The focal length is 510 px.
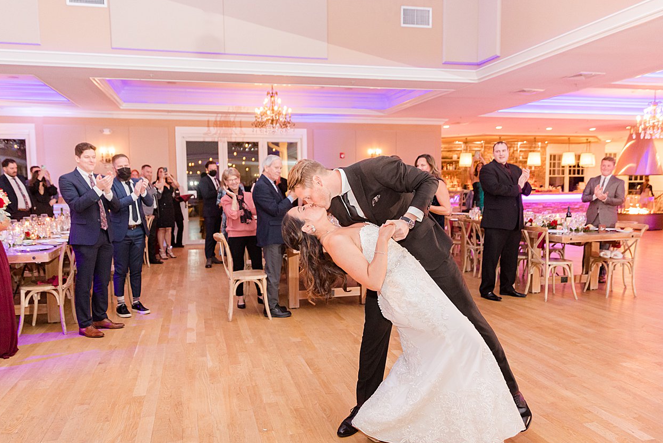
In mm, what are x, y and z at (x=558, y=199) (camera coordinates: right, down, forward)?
(6924, -663, 15776)

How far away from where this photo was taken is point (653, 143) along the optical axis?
13.9 m

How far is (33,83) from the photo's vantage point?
10179 millimetres

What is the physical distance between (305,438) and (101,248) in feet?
9.97

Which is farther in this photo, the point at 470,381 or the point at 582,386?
the point at 582,386

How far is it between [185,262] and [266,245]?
14.4 feet

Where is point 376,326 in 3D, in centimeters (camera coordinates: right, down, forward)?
(25, 59, 284)

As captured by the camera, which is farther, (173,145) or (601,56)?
(173,145)

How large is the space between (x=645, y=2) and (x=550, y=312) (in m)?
3.21

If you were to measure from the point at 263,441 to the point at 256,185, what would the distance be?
2972mm

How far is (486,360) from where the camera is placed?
2.59m

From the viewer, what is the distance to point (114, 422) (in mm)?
3100

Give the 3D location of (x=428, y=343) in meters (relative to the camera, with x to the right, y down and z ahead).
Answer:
(0.49, 0.62, 2.60)

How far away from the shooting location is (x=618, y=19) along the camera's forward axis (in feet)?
17.5

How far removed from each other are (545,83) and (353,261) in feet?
23.1

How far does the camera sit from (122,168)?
5281 mm

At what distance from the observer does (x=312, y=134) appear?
12.7m

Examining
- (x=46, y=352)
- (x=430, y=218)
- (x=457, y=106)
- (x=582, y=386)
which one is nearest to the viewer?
(x=430, y=218)

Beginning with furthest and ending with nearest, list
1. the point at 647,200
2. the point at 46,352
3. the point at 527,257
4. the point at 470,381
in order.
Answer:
the point at 647,200 → the point at 527,257 → the point at 46,352 → the point at 470,381

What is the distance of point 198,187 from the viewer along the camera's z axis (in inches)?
476

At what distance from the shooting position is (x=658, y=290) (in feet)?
21.9

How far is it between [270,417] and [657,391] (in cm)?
262

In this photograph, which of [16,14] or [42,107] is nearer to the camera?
[16,14]
